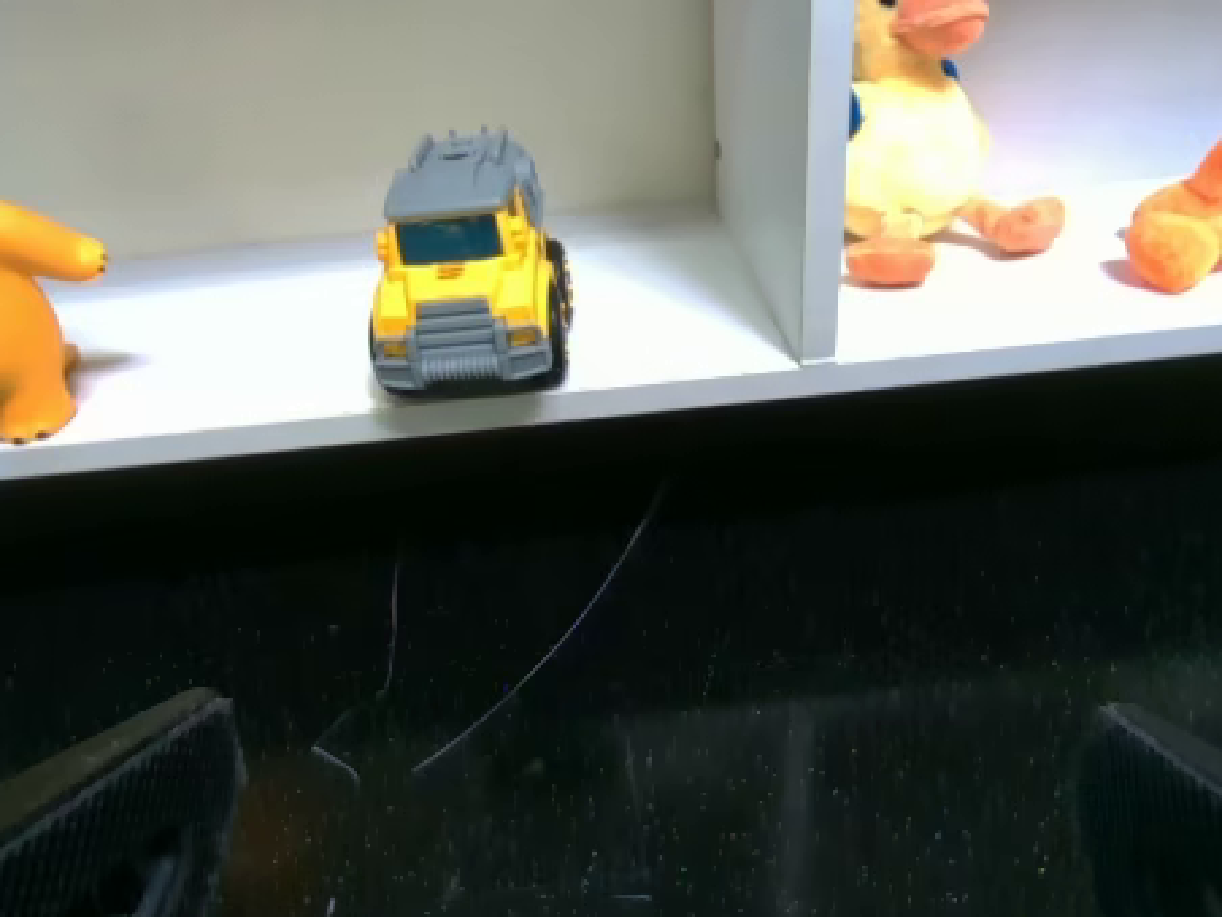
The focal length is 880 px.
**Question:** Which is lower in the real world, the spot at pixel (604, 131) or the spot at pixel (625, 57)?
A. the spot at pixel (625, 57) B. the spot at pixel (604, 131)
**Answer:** B.

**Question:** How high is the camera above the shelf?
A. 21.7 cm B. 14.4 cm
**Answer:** B.

